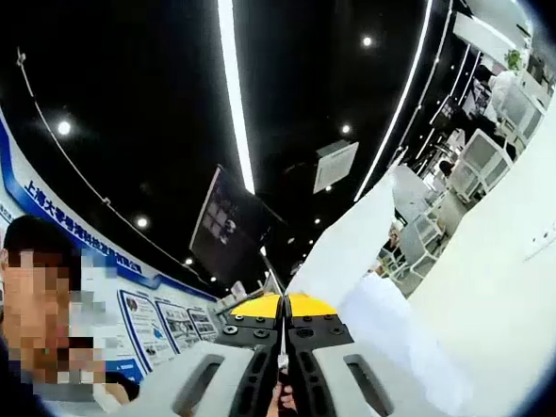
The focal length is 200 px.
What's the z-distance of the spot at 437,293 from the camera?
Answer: Around 36.1 cm.
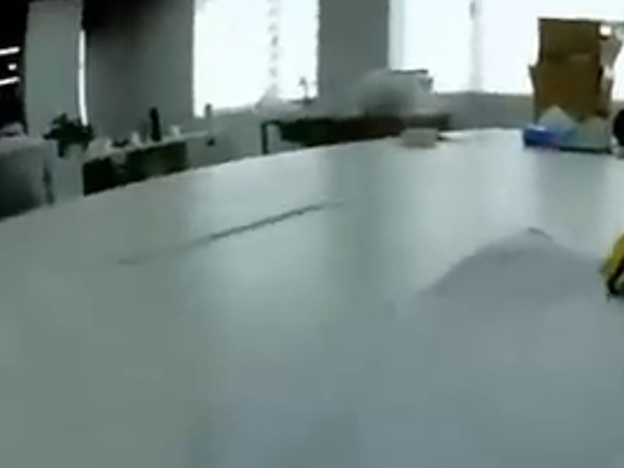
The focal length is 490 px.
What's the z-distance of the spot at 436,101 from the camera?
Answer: Around 266.1 cm.
